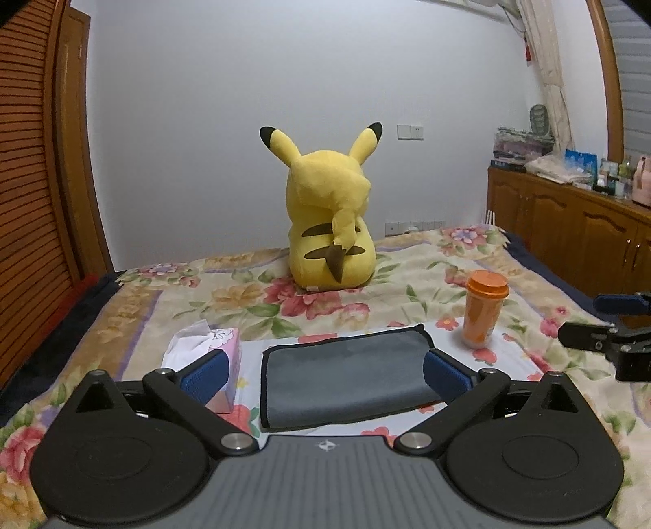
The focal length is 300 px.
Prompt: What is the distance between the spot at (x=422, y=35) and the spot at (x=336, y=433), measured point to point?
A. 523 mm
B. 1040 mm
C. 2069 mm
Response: C.

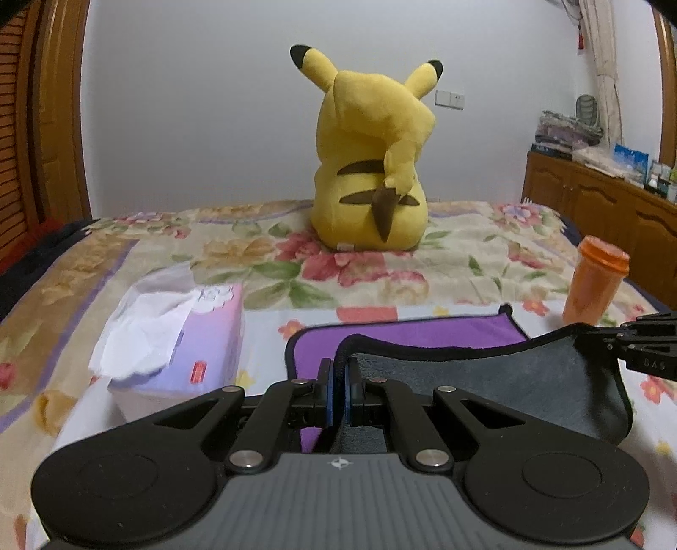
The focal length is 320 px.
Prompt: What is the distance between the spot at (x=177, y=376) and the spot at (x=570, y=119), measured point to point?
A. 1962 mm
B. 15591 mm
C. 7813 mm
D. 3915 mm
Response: A.

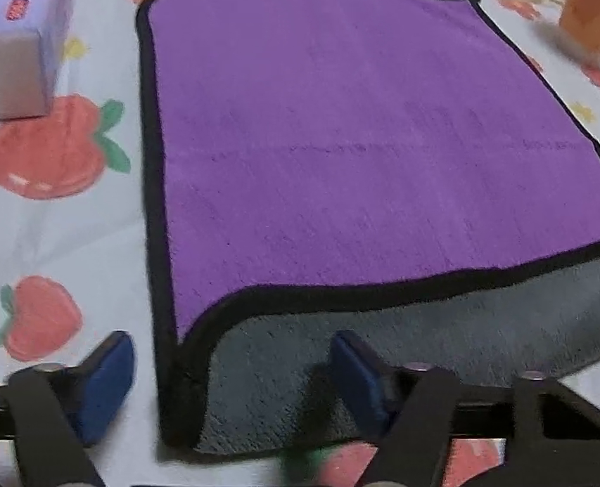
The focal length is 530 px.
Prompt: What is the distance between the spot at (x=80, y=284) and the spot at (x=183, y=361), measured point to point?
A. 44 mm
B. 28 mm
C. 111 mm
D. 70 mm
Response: D.

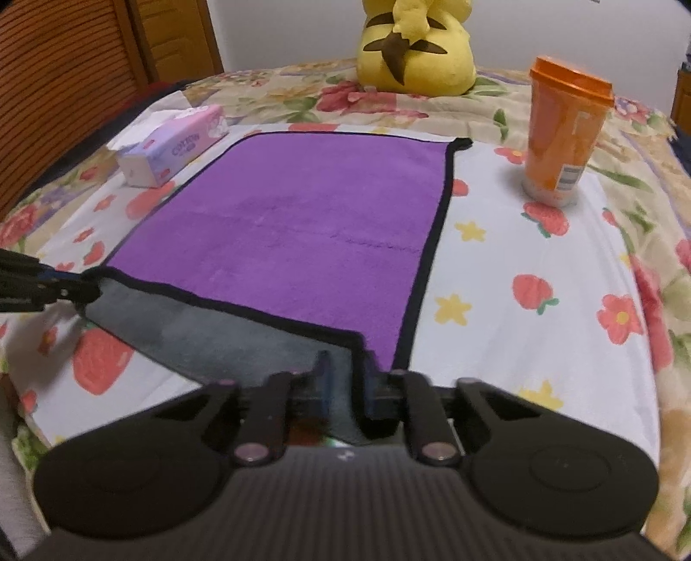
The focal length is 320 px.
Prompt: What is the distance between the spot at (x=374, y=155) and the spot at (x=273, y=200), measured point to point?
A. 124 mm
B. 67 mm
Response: A.

